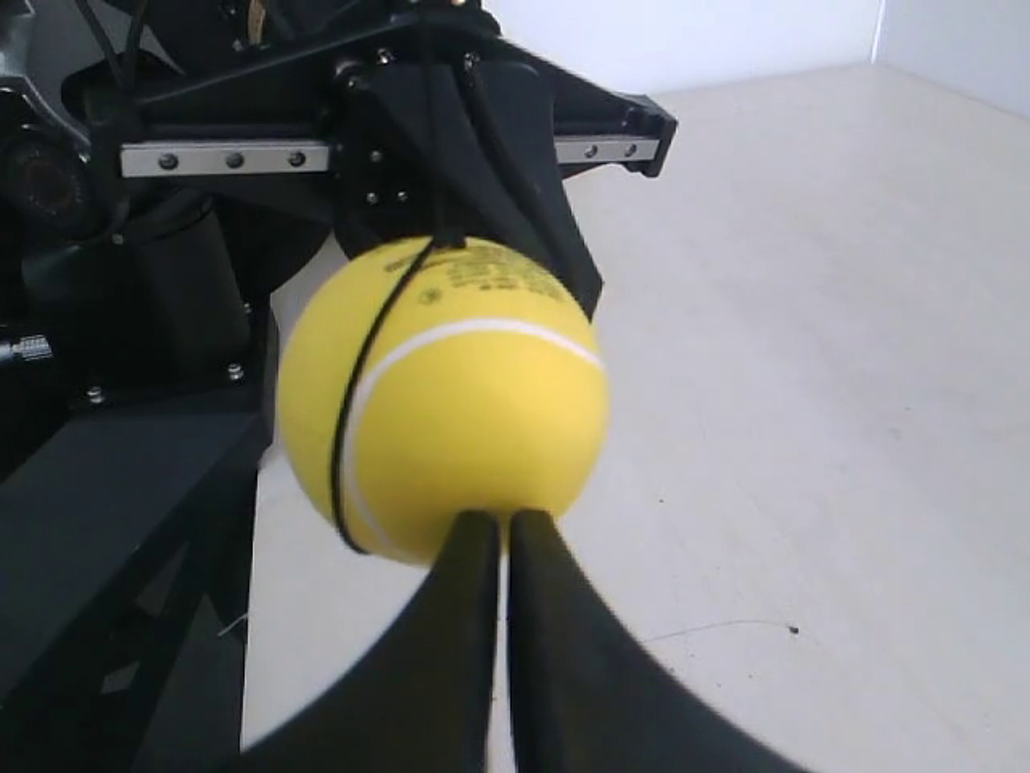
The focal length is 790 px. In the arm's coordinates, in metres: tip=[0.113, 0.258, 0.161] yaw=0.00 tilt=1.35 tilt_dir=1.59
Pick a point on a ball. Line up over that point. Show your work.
Ball: at (443, 405)
Spot straight below the gripper: (509, 562)
Offset right in the picture ≈ -0.008 m
Offset up in the picture ≈ 0.010 m
Picture right, in the arm's axes = (cos(yaw), sin(yaw)) = (cos(0.00), sin(0.00)) = (1.000, 0.000)
Picture up, in the arm's axes = (-sin(yaw), cos(yaw)) = (0.000, 1.000)
Move = offset right * picture right + offset up * picture up = -0.008 * (1.000, 0.000) + 0.010 * (0.000, 1.000) = (-0.008, 0.010) m
New position = tip + move = (0.113, 0.258) + (-0.008, 0.010) = (0.105, 0.268) m
Distance to move = sqrt((-0.008)^2 + 0.010^2) = 0.013 m
Lined up already (within 0.02 m)? 0.013 < 0.02, so yes
